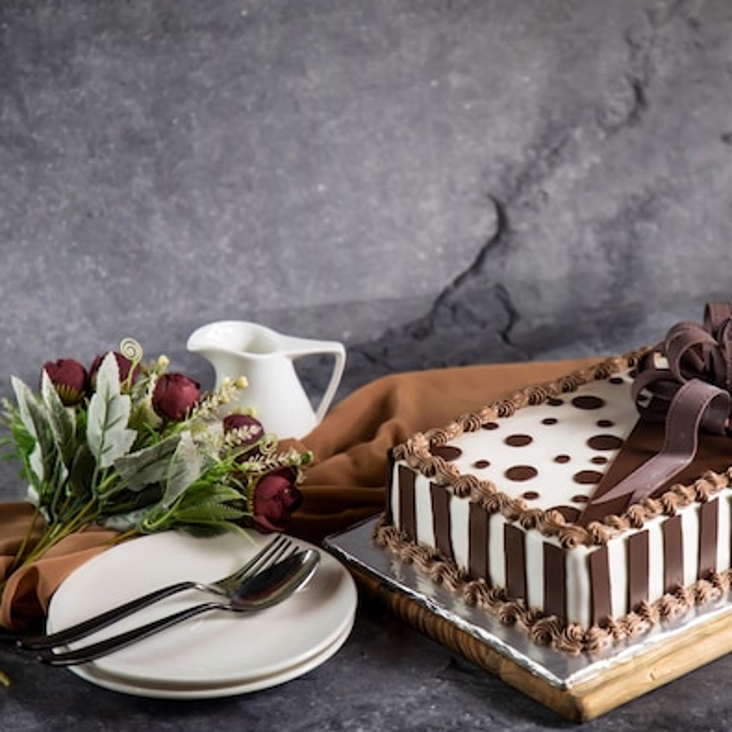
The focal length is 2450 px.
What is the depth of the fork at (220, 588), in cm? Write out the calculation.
Edge pixels: (32, 651), (297, 544)
Actual span: about 16.3 cm
Span in pixels = sqrt((297 - 32)^2 + (651 - 544)^2) = 286 px
Distance = focal length * actual span / span in pixels = 2450 * 16.3 / 286 = 139.6 cm
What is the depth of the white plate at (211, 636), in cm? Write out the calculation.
Edge pixels: (47, 615), (355, 615)
Actual span: about 17.5 cm
Span in pixels = 355 - 47 = 308 px
Distance = focal length * actual span / span in pixels = 2450 * 17.5 / 308 = 139.2 cm
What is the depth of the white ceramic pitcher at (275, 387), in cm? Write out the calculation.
Edge pixels: (186, 343), (342, 379)
Actual span: about 10.4 cm
Span in pixels = sqrt((342 - 186)^2 + (379 - 343)^2) = 160 px
Distance = focal length * actual span / span in pixels = 2450 * 10.4 / 160 = 159.2 cm
